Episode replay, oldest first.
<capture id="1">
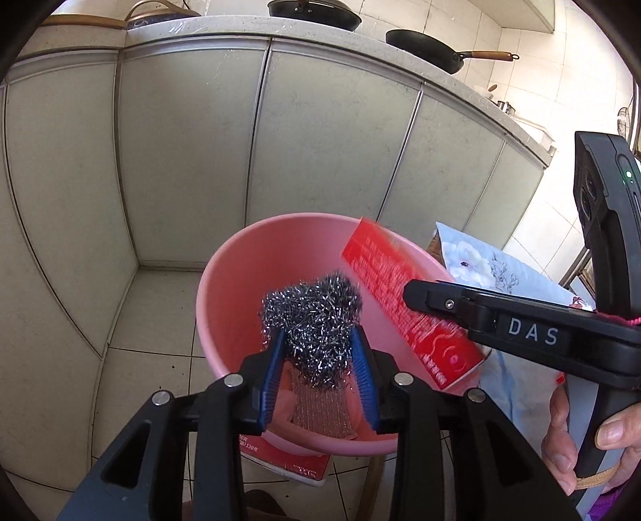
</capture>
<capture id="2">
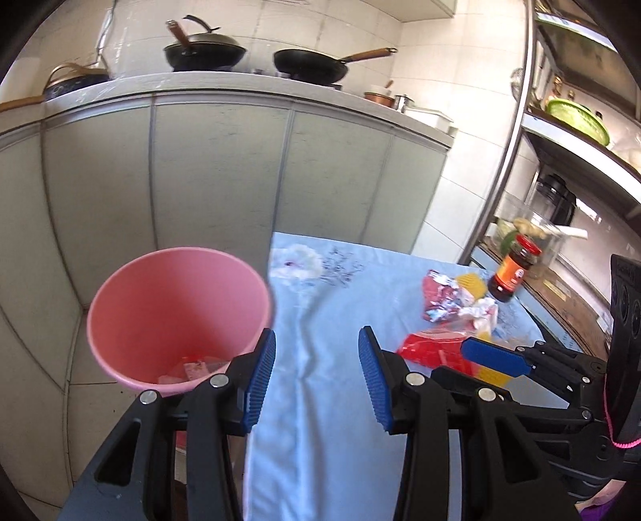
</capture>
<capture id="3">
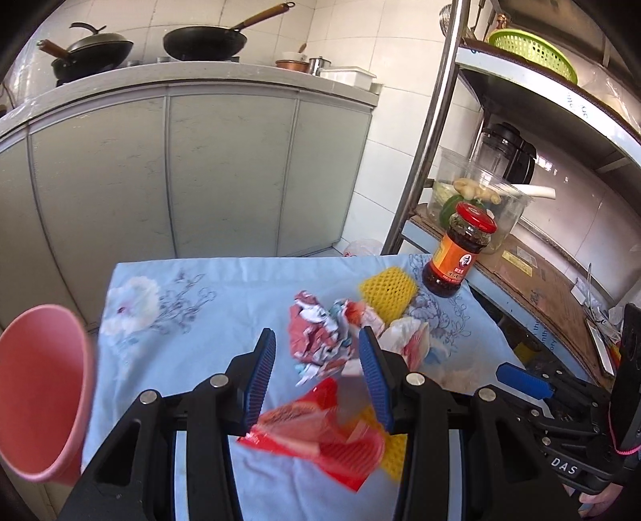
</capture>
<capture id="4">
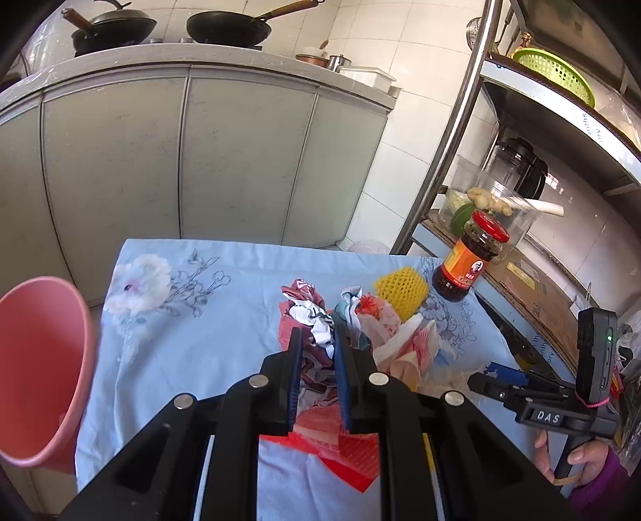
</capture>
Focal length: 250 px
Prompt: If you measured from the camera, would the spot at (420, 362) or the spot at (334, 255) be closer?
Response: The spot at (420, 362).

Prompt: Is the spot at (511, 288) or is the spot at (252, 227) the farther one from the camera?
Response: The spot at (252, 227).

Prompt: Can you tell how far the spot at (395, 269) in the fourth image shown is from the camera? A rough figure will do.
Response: 0.35 m.

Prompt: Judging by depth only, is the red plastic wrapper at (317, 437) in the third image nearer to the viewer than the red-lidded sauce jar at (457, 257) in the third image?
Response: Yes.

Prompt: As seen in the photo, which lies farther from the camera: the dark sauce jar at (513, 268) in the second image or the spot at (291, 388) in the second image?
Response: The dark sauce jar at (513, 268) in the second image.

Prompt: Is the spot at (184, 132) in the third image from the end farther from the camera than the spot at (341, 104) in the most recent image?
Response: No.

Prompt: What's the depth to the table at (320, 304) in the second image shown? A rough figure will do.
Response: 0.30 m.

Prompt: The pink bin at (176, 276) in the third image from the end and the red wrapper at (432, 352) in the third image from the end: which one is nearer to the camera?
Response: The red wrapper.

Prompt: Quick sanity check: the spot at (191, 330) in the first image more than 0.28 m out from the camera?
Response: Yes.

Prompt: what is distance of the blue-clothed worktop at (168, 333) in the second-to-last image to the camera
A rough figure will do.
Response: 0.21 m.

